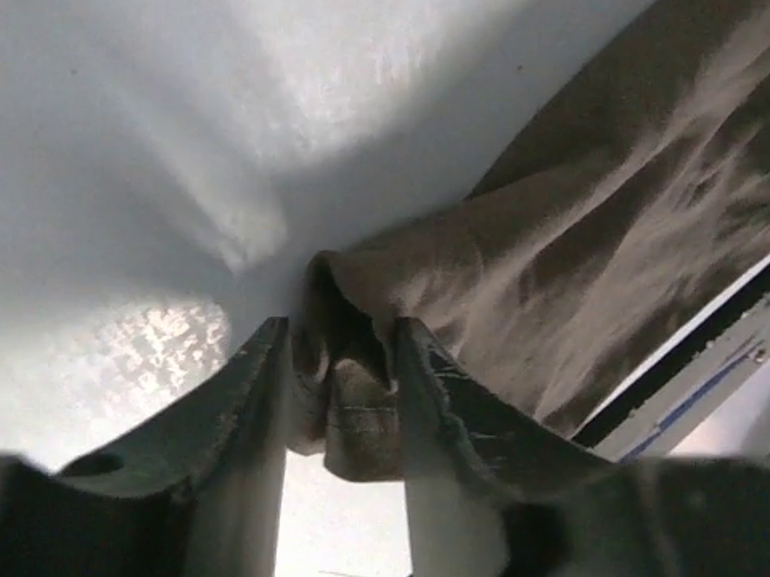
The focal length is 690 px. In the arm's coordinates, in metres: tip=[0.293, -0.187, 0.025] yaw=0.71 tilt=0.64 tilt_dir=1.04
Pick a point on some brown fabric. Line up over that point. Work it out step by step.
Brown fabric: pixel (621, 214)
Where the gripper would land: (302, 292)
Gap right in the image ≈ 0.105 m
Gap up in the image ≈ -0.015 m (measured in the arm's xy plane; from this camera angle, the point appears above the landing spot)
Image right, in the arm's axes = (cos(yaw), sin(yaw)) = (cos(0.71), sin(0.71)) = (0.758, 0.652)
Image up, in the arm's axes = (-sin(yaw), cos(yaw)) = (-0.652, 0.758)
Move = gap right × image right + gap up × image up = 0.105 × (0.758, 0.652) + (-0.015) × (-0.652, 0.758) = (0.089, 0.057) m
Target = tip + move = (0.293, -0.187) + (0.089, 0.057) = (0.382, -0.130) m
Distance to move = √(0.089² + 0.057²) = 0.106 m
Lined up before moving (within 0.02 m)? 0.106 ≥ 0.02, so no
